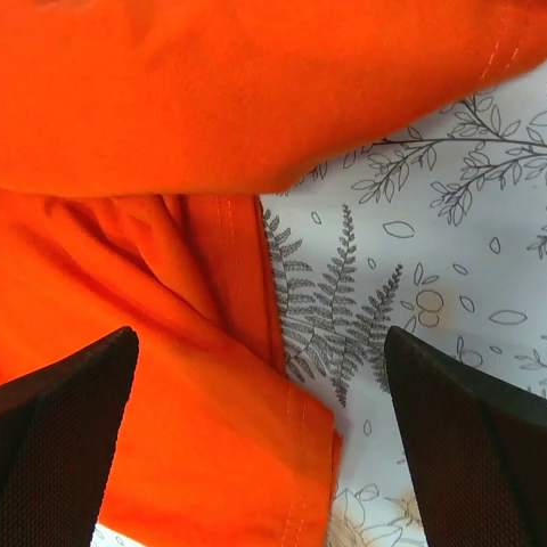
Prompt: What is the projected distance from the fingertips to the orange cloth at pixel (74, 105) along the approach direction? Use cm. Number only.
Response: 7.7

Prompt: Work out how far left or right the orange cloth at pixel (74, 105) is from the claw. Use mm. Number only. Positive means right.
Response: -71

